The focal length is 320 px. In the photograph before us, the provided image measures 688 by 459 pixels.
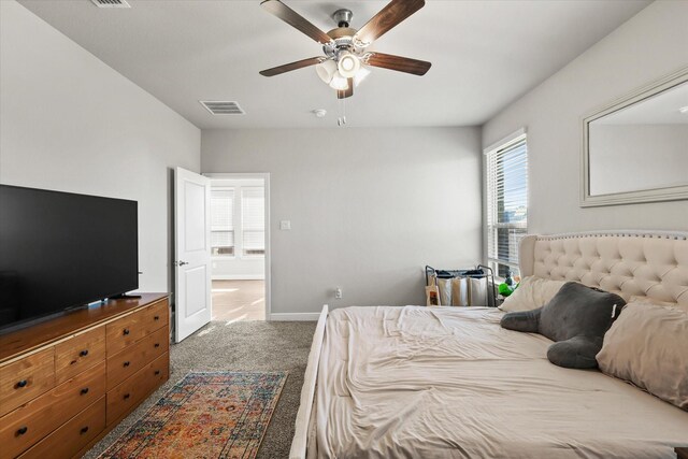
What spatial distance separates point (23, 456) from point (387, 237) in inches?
146

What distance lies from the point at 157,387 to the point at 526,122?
419cm

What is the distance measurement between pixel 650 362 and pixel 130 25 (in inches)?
137

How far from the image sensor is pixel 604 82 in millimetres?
2314

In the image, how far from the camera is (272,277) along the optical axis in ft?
14.4

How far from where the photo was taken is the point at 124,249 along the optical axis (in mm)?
2465

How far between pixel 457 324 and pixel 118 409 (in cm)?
237

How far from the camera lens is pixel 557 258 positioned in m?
2.72

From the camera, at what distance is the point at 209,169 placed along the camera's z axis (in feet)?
14.5

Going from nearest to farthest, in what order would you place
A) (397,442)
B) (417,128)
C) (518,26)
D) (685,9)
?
(397,442) < (685,9) < (518,26) < (417,128)

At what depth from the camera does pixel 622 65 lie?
2.16m

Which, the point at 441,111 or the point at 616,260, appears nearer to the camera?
the point at 616,260

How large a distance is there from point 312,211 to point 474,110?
238 cm

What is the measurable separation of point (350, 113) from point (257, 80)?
4.16 ft

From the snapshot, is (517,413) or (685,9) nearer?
(517,413)

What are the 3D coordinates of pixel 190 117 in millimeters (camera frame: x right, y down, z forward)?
(-1887, -1377, 3945)

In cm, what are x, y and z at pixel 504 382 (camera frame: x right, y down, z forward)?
(76, 72, 151)

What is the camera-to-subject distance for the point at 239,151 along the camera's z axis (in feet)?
14.5

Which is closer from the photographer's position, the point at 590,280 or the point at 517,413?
the point at 517,413

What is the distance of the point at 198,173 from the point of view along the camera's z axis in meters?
4.33

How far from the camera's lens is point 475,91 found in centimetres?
327

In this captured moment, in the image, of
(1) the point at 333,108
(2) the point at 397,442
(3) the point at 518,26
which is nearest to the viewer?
(2) the point at 397,442

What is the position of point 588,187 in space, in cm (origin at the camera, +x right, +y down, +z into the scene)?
(189, -32, 247)
